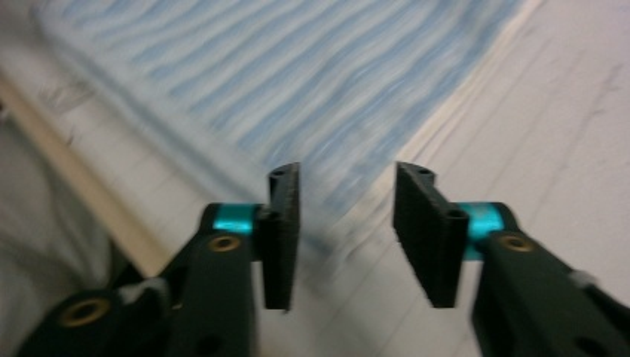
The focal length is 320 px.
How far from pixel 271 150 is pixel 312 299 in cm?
7.3

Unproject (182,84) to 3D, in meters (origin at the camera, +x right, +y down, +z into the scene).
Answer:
(-0.078, -0.055, 0.189)

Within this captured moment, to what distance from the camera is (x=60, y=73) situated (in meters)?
0.20

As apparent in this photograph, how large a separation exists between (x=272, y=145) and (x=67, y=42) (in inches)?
6.73

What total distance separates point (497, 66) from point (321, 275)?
0.16 m

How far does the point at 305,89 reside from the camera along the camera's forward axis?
183 millimetres

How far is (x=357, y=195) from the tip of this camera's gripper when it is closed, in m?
0.04

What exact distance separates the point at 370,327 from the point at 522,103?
0.14 metres

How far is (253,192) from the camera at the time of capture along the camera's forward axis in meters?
0.15

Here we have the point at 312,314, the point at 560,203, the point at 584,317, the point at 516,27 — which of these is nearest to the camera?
the point at 584,317

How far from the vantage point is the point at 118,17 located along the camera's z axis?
0.23m

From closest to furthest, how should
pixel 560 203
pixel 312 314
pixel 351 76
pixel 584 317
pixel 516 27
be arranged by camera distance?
pixel 584 317 < pixel 312 314 < pixel 560 203 < pixel 351 76 < pixel 516 27

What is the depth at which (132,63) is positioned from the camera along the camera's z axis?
0.20 metres

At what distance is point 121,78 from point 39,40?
0.08 meters

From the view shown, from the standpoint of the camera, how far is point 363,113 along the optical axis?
0.17 meters

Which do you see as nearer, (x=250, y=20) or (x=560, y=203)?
(x=560, y=203)

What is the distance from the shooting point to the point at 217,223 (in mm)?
78

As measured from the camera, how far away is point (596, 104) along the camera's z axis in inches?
6.82

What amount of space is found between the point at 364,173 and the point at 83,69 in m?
0.19

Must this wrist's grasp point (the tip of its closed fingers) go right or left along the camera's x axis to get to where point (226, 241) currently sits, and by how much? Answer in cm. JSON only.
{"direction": "left", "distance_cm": 2.8}

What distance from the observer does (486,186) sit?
14.7 centimetres

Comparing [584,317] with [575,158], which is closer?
[584,317]

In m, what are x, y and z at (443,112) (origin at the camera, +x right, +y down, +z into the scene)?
(0.069, -0.035, 0.172)

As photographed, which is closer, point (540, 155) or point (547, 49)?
point (540, 155)

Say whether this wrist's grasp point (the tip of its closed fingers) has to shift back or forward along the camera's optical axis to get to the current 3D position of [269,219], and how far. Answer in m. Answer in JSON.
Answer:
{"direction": "back", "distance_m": 0.039}

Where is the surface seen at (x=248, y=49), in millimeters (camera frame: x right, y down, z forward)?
(-41, -81, 203)

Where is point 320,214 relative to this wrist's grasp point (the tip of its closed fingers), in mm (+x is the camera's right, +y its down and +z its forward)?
(-6, 9, 29)
